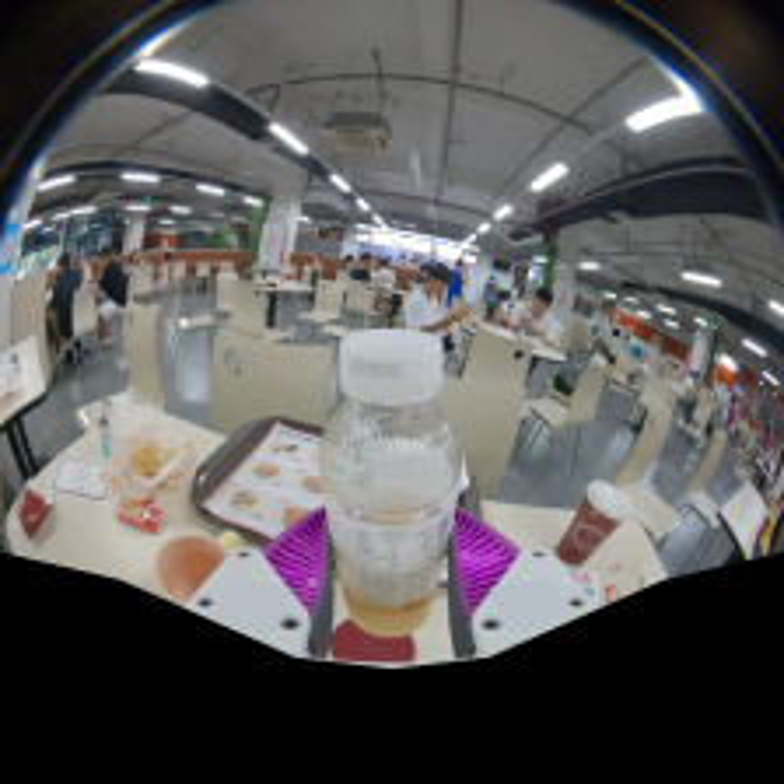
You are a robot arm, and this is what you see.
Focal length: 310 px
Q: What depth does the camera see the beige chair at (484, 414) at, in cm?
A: In this image, the depth of the beige chair at (484, 414) is roughly 76.1 cm.
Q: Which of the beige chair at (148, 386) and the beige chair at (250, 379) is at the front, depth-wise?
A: Depth-wise, of the beige chair at (148, 386) and the beige chair at (250, 379), the nearer is the beige chair at (250, 379).
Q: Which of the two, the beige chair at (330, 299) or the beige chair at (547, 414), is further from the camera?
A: Of the beige chair at (330, 299) and the beige chair at (547, 414), the one farther from the camera is the beige chair at (330, 299).
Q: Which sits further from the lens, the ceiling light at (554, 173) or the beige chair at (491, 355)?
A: Comparing how far the beige chair at (491, 355) and the ceiling light at (554, 173) are from the camera, the farther is the ceiling light.
